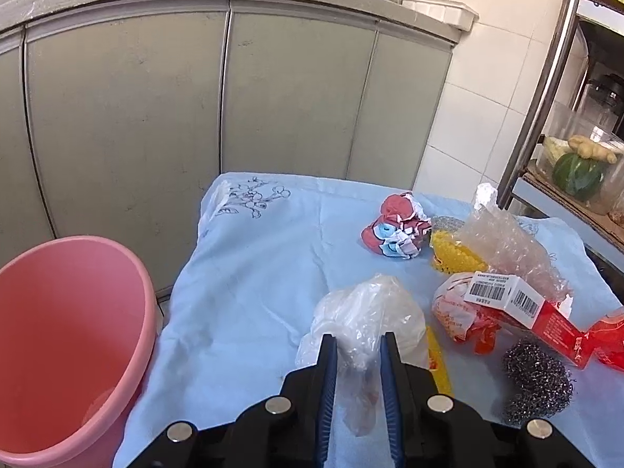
Could you tell me the width of the red-white paper wad at <395, 226>?
=> 2.2 inches
Do you think the blue tablecloth at <268, 285> or the red-white paper wad at <395, 226> is closer to the camera?
=> The blue tablecloth
Find the distance between the steel wool ball at <538, 381> and the camera.
=> 7.5 inches
If you measured straight from the steel wool ball at <538, 381> to the blue tablecloth at <268, 285> with a ruler, what would you get?
=> 8.6 inches
